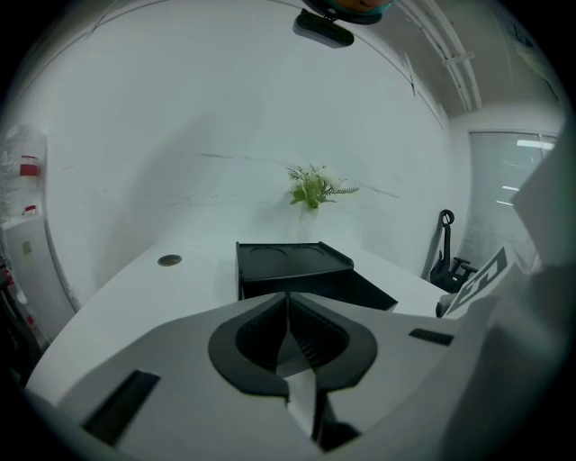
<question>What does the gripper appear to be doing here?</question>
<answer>Approaching a black box-like object</answer>
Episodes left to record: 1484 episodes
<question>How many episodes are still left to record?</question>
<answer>1484 episodes</answer>
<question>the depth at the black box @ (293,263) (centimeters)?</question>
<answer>24.8 centimeters.</answer>
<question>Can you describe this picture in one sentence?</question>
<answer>A wide-angle view past a gripper with black fingers shows a white table holding a black box-like object, with a sprig of greenery and white flowers against a white wall behind it.</answer>
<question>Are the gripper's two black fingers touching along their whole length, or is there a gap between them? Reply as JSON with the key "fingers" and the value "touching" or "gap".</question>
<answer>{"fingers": "gap"}</answer>
